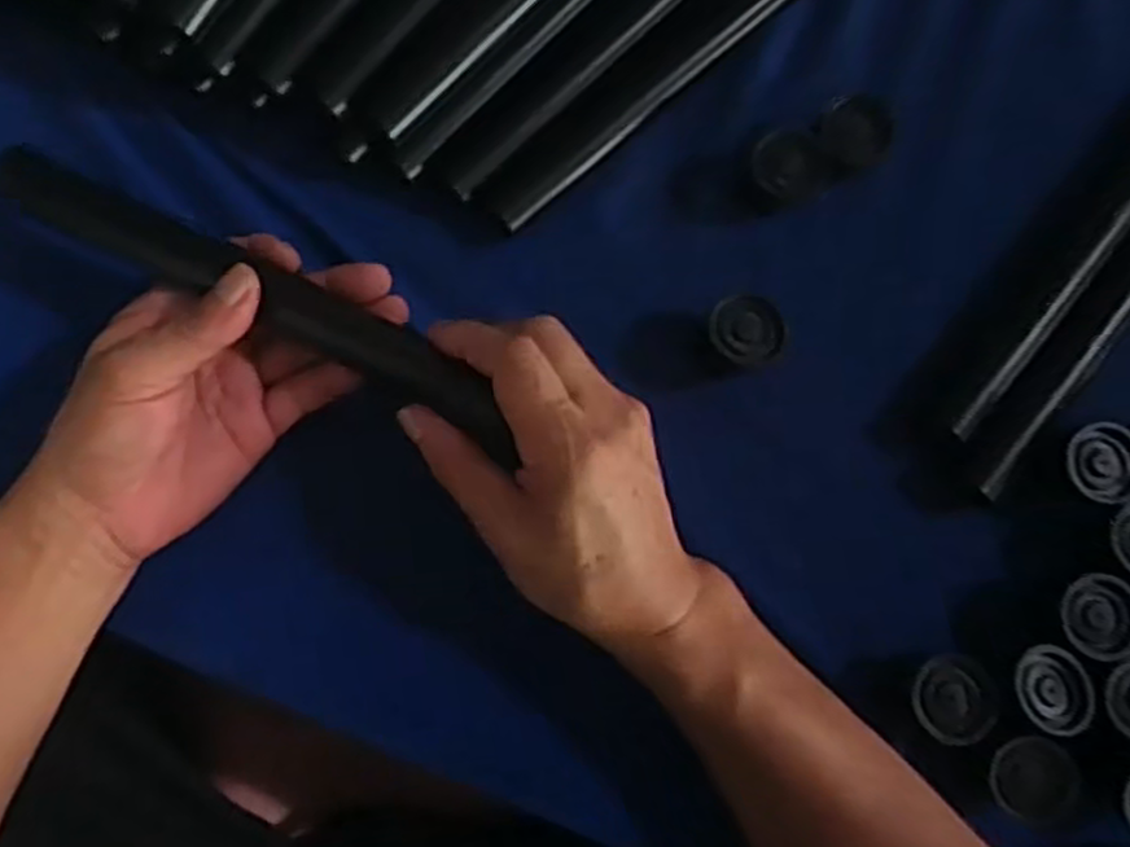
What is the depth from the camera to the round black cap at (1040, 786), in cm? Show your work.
Edge pixels: (988, 780), (1081, 780)
Real size across the view ~ 3.8 cm
Apparent size = 1081 - 988 = 93 px
Focal length ~ 960 px
Depth = focal length * real size / apparent size = 960 * 3.8 / 93 = 39.2 cm
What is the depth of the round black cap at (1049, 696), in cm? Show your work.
Edge pixels: (1054, 645), (1054, 736)
Real size across the view ~ 3.7 cm
Apparent size = 736 - 645 = 91 px
Depth = focal length * real size / apparent size = 960 * 3.7 / 91 = 39.0 cm
